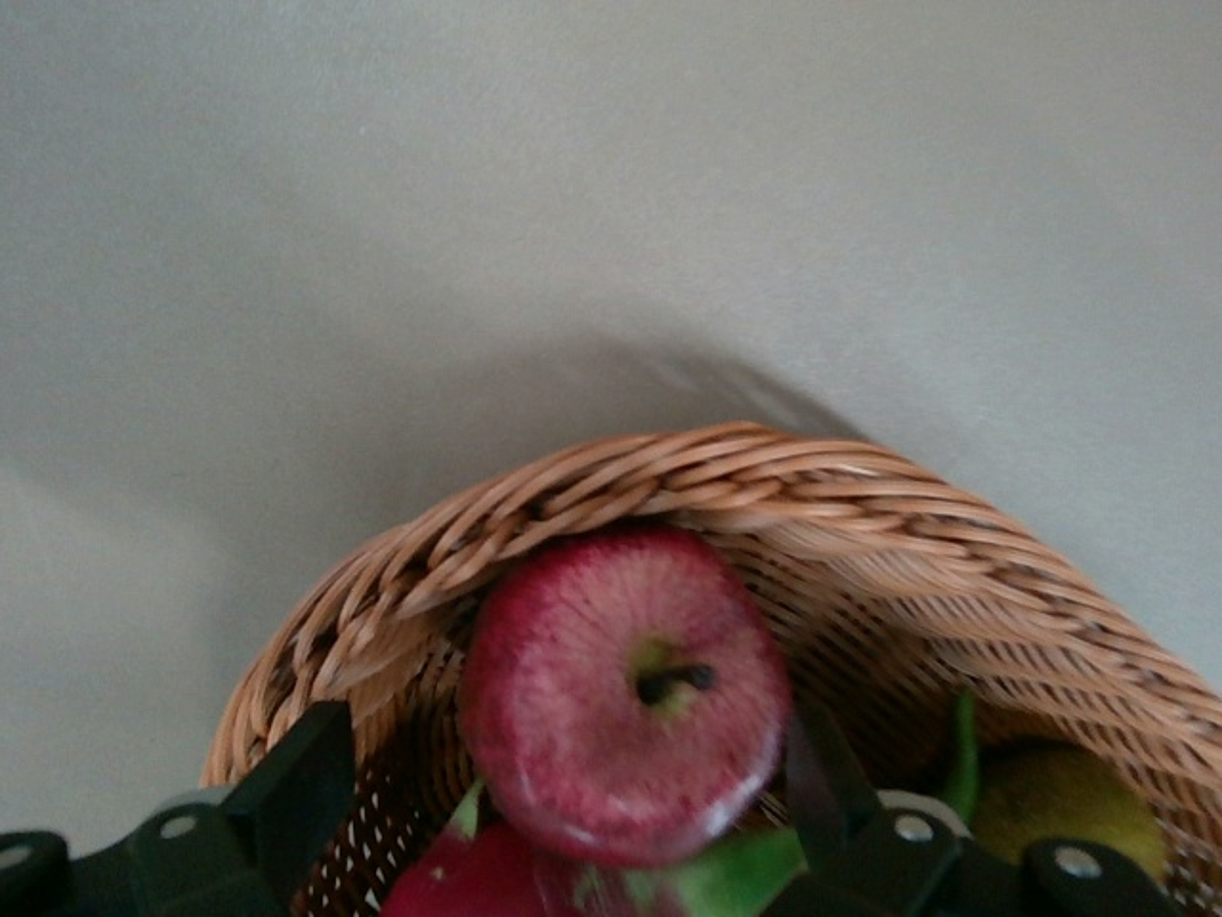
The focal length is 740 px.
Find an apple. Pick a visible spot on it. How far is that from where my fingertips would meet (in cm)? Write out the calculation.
Where the fingertips would meet: pixel (570, 746), depth: about 16.4 cm
Apple: pixel (619, 690), depth: about 14.8 cm
Forward = object depth - fingertip depth = 14.8 - 16.4 = -1.6 cm
Right of the fingertips: about 1.1 cm
Down from the fingertips: about -1.7 cm
Straight-line distance = sqrt(forward^2 + right^2 + down^2) = sqrt((-1.6)^2 + 1.1^2 + (-1.7)^2) = 2.6 cm
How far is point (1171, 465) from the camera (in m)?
0.233
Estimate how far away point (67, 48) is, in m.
0.181
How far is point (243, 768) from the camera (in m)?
0.166
